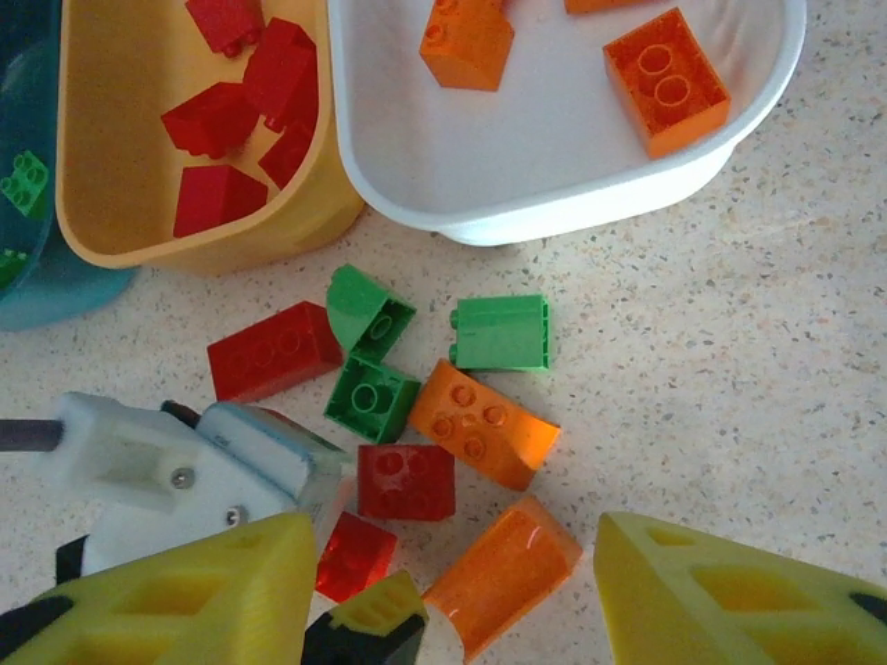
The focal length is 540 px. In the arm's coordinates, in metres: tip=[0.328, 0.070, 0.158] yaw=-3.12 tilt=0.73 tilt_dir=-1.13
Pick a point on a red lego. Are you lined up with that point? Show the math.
Red lego: at (405, 481)
Going straight down, the gripper lands at: (574, 484)
Gap right in the picture ≈ -0.069 m
Gap up in the picture ≈ 0.001 m
Picture right, in the arm's axes = (cos(yaw), sin(yaw)) = (cos(-3.12), sin(-3.12)) = (-1.000, -0.022)
Picture up, in the arm's axes = (-sin(yaw), cos(yaw)) = (0.022, -1.000)
Move = gap right × picture right + gap up × picture up = -0.069 × (-1.000, -0.022) + 0.001 × (0.022, -1.000) = (0.069, 0.001) m
Goal = tip + move = (0.328, 0.070) + (0.069, 0.001) = (0.397, 0.071) m
Distance to move = √(0.069² + 0.001²) = 0.069 m
Lined up (within 0.02 m)? 0.069 ≥ 0.02, so no
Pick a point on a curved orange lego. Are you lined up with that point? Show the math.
Curved orange lego: at (524, 554)
Going straight down, the gripper lands at: (574, 484)
Gap right in the picture ≈ -0.017 m
Gap up in the picture ≈ -0.025 m
Picture right, in the arm's axes = (cos(yaw), sin(yaw)) = (cos(-3.12), sin(-3.12)) = (-1.000, -0.022)
Picture up, in the arm's axes = (-sin(yaw), cos(yaw)) = (0.022, -1.000)
Move = gap right × picture right + gap up × picture up = -0.017 × (-1.000, -0.022) + (-0.025) × (0.022, -1.000) = (0.016, 0.025) m
Goal = tip + move = (0.328, 0.070) + (0.016, 0.025) = (0.344, 0.095) m
Distance to move = √(0.016² + 0.025²) = 0.030 m
Lined up (within 0.02 m)? 0.030 ≥ 0.02, so no
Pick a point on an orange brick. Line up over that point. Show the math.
Orange brick: at (469, 35)
Going straight down, the gripper lands at: (574, 484)
Gap right in the picture ≈ -0.031 m
Gap up in the picture ≈ 0.200 m
Picture right, in the arm's axes = (cos(yaw), sin(yaw)) = (cos(-3.12), sin(-3.12)) = (-1.000, -0.022)
Picture up, in the arm's axes = (-sin(yaw), cos(yaw)) = (0.022, -1.000)
Move = gap right × picture right + gap up × picture up = -0.031 × (-1.000, -0.022) + 0.200 × (0.022, -1.000) = (0.035, -0.199) m
Goal = tip + move = (0.328, 0.070) + (0.035, -0.199) = (0.363, -0.129) m
Distance to move = √(0.035² + (-0.199)²) = 0.202 m
Lined up before the move (within 0.02 m)? 0.202 ≥ 0.02, so no
